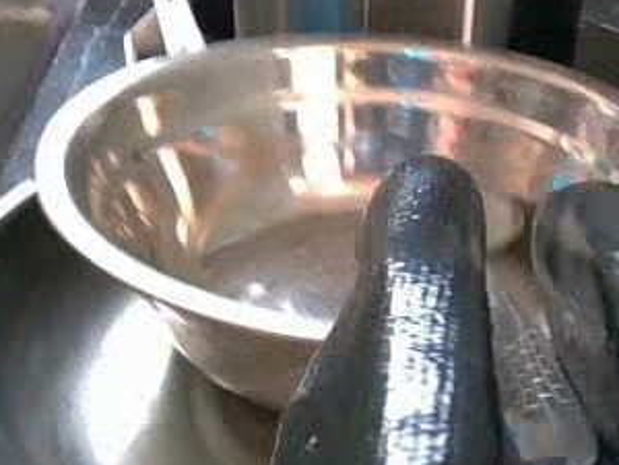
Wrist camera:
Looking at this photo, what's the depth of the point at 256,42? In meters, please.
Approx. 0.235 meters.
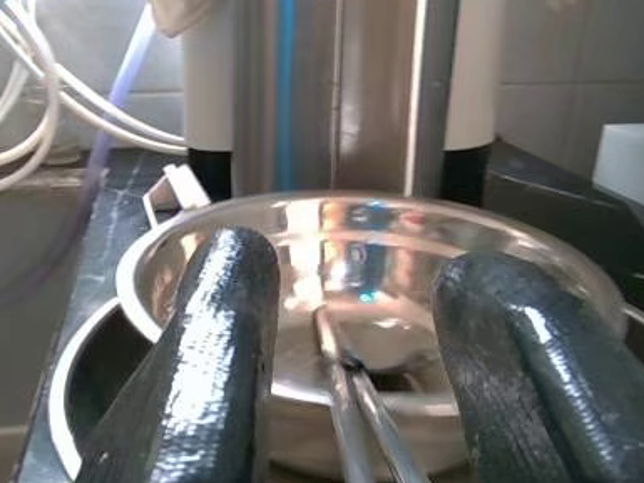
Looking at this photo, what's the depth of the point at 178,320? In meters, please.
Approx. 0.072 meters.
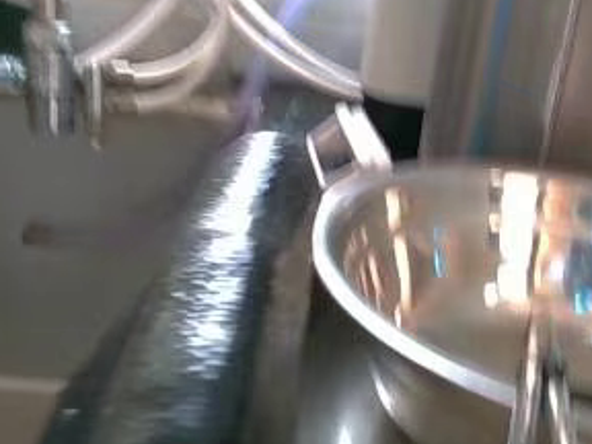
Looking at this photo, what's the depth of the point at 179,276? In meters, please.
Approx. 0.065 meters.
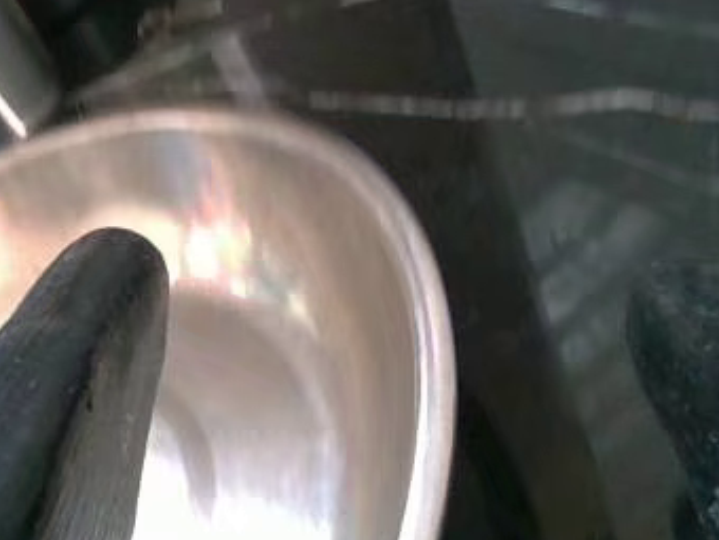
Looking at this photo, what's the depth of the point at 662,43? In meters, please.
Approx. 0.198 meters.
